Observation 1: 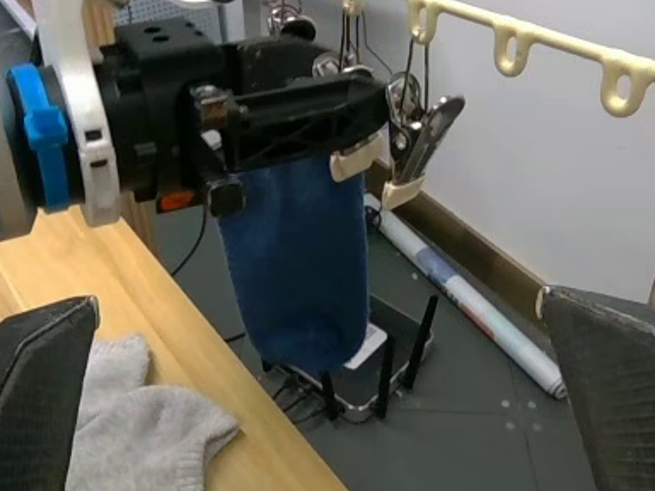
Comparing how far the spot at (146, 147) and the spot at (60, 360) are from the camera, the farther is the spot at (146, 147).
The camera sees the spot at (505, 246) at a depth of 121.7 centimetres.
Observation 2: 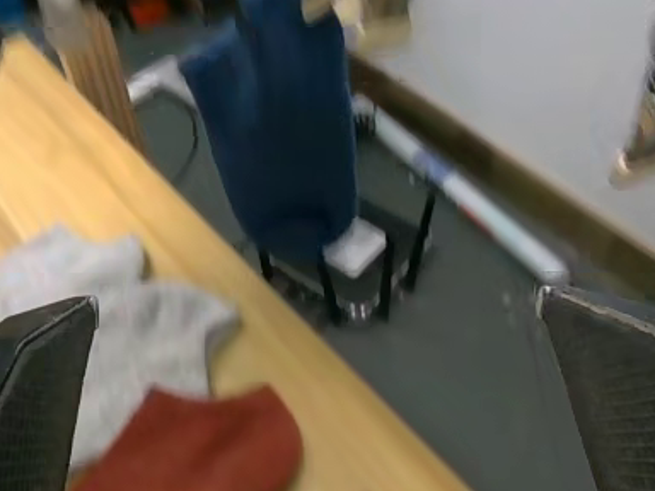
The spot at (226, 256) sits 40.3 centimetres from the camera.
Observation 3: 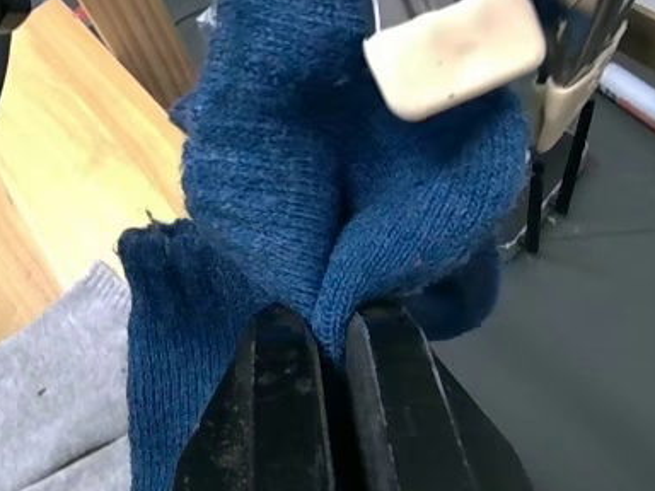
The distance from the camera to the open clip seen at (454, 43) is 8.7 centimetres.
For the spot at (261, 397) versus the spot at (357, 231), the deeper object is the spot at (357, 231).
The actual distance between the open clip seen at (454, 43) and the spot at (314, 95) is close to 2.1 centimetres.
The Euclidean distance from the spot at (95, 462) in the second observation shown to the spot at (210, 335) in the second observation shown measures 8.8 centimetres.
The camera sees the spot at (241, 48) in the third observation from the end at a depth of 22.5 centimetres.
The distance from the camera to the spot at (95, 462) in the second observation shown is 31.7 centimetres.
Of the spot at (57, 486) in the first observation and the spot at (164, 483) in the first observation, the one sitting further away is the spot at (164, 483) in the first observation.
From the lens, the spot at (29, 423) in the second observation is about 7.3 centimetres away.
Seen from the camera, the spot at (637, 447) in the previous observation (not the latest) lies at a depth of 8.3 centimetres.
